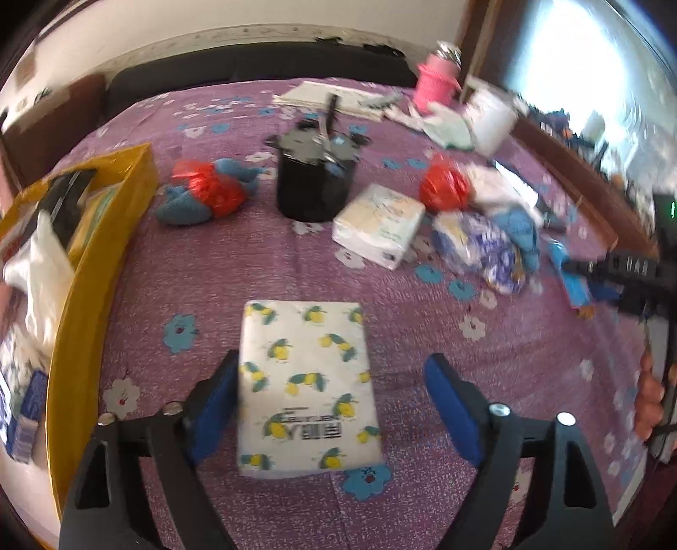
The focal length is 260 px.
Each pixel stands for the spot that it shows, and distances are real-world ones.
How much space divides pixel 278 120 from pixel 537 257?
1.140ft

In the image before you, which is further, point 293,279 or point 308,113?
point 308,113

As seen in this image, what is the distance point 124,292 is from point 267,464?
5.26 inches

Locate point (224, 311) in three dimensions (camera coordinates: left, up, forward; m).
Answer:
(0.061, -0.015, 0.131)

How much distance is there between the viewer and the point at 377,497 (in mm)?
86

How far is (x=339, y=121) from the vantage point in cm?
32.3

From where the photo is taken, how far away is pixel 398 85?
1161 millimetres

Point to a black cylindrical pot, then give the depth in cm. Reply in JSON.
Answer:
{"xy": [315, 181], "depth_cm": 15.6}

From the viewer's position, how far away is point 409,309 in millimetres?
151

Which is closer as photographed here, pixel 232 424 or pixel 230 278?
pixel 232 424

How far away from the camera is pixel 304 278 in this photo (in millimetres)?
153

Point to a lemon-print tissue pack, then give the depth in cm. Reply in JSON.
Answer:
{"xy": [306, 393], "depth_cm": 9.1}

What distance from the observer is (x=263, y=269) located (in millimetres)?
152

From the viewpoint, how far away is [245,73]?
95.2 centimetres

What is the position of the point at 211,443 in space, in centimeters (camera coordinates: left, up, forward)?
(4.1, -5.2, 6.6)

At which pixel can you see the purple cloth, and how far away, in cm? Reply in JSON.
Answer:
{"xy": [211, 262], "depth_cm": 14.9}

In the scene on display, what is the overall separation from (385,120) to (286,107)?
16.4 cm

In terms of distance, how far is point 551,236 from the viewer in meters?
0.26

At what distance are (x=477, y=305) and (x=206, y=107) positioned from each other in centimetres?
49.6

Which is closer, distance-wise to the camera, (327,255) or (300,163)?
(300,163)
